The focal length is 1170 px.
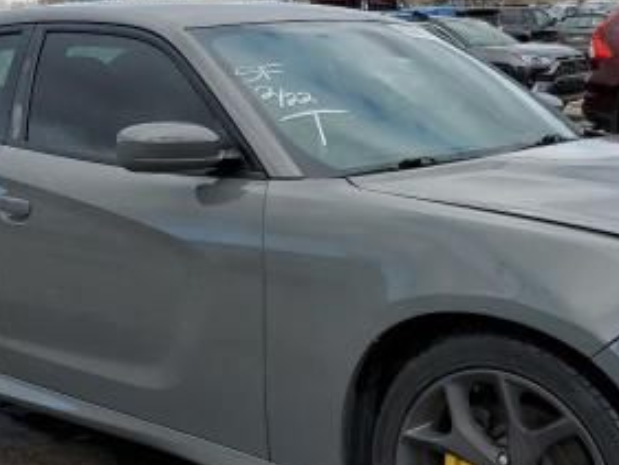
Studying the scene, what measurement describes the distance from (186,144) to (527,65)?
39.9 feet

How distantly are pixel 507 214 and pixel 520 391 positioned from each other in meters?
0.41

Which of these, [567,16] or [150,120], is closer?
[150,120]

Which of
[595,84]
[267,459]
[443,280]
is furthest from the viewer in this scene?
[595,84]

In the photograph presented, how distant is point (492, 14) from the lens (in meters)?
29.9

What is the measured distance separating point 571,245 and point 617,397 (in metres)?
0.34

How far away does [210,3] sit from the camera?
3.86 metres

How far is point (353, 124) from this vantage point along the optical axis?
10.9 feet

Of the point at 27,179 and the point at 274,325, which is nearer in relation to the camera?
the point at 274,325

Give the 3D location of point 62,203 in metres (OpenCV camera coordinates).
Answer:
(-0.73, -0.08, 3.56)

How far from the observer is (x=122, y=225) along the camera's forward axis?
3.37 metres

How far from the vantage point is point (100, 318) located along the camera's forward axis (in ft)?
11.4

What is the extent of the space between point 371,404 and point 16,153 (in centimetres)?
156

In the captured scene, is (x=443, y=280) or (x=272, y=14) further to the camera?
(x=272, y=14)

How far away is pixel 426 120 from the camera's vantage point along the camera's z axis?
11.4 feet

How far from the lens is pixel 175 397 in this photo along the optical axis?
331 cm

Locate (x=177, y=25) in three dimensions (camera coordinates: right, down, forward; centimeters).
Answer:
(-39, -61, 354)

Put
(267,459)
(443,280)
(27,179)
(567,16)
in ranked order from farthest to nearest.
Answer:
(567,16)
(27,179)
(267,459)
(443,280)

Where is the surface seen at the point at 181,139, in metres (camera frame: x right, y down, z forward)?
(-0.32, -0.24, 3.03)

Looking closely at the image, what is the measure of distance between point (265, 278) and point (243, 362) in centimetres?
25

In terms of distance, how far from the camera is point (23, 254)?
3.71 m

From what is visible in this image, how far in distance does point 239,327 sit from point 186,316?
201 mm

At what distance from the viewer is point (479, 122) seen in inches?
142
